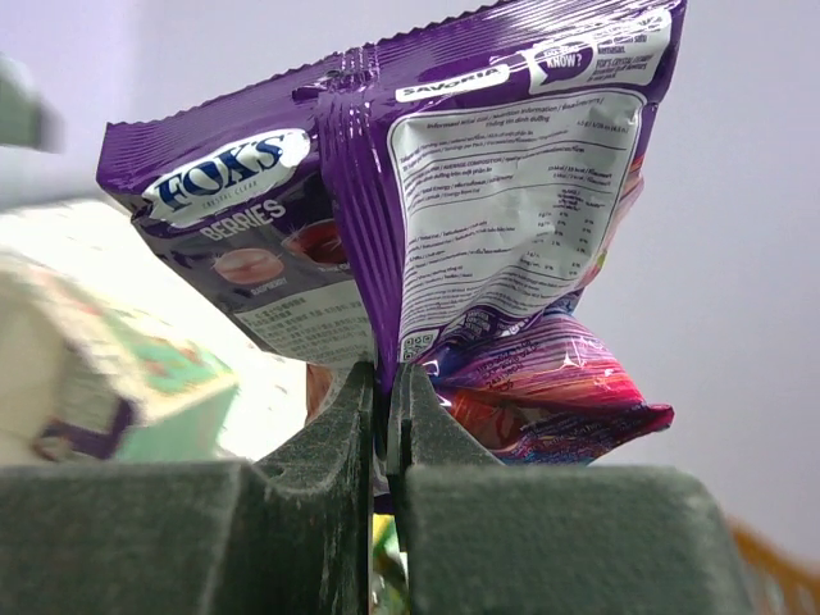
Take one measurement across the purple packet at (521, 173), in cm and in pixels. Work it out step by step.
Real size ≈ 7.2 cm
Opposite edges: (339, 225), (649, 137)
Apparent size = √((649 − 339)² + (225 − 137)²) = 322 px
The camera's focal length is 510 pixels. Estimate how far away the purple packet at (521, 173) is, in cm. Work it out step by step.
Depth = focal length × real size ÷ apparent size = 510 × 7.2 ÷ 322 = 11.4 cm
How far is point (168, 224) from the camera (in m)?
0.110
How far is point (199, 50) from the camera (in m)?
0.681
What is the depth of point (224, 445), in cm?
51.1
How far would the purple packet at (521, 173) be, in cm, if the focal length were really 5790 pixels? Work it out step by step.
Depth = focal length × real size ÷ apparent size = 5790 × 7.2 ÷ 322 = 129.5 cm
